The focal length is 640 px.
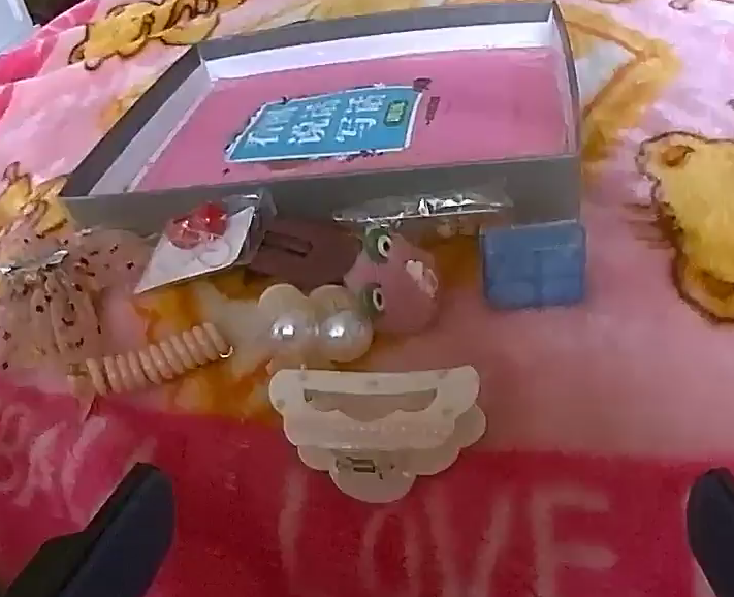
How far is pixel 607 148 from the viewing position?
0.341 meters

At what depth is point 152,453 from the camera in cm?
24.8

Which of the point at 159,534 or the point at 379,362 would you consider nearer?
the point at 159,534

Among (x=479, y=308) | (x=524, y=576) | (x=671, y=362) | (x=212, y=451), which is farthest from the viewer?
(x=479, y=308)

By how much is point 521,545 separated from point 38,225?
0.395 meters

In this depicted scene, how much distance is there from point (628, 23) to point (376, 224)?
1.071 ft

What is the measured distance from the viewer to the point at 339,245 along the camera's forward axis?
0.288m

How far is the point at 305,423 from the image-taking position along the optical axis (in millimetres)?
220

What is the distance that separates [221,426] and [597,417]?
14.8 centimetres

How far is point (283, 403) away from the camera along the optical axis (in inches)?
8.90

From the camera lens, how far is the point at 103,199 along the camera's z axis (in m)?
0.343

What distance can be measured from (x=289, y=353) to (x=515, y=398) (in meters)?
0.089

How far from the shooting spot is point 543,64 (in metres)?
0.424

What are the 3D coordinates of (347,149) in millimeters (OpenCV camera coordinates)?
(-13, -93, 388)

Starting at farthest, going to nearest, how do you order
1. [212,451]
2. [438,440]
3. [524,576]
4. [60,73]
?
[60,73], [212,451], [438,440], [524,576]

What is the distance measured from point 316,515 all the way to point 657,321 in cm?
15.4

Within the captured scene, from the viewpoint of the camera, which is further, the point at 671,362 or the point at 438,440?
the point at 671,362

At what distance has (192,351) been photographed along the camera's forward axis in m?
0.273

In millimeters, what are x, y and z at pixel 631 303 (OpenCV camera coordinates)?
(111, 2, 250)

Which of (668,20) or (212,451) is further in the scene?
(668,20)

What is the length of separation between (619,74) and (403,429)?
12.43 inches

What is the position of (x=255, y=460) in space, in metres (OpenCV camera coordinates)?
(-0.044, 0.063, 0.240)

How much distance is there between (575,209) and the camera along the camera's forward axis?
0.960 feet
